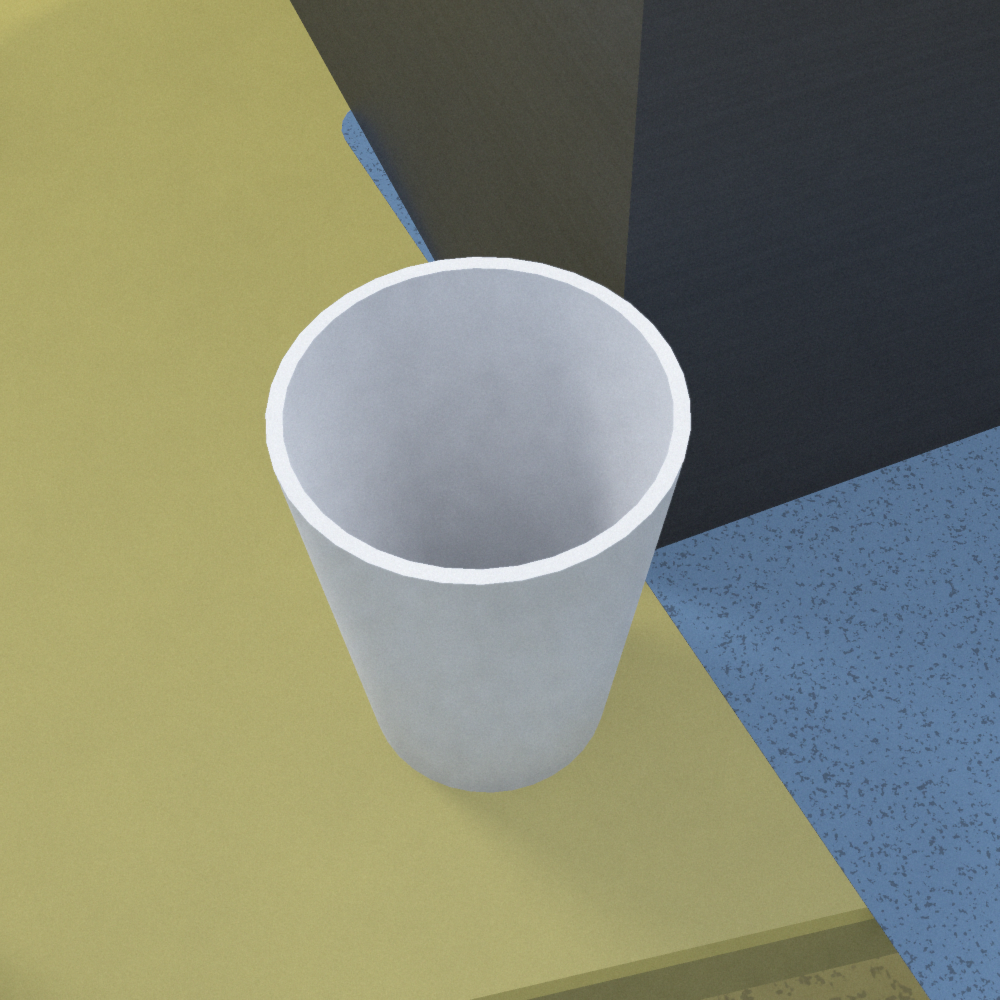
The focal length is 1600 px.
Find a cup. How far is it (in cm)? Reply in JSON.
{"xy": [481, 474], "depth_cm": 35.0}
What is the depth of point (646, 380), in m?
0.30
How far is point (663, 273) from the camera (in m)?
0.31
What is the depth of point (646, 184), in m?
0.29
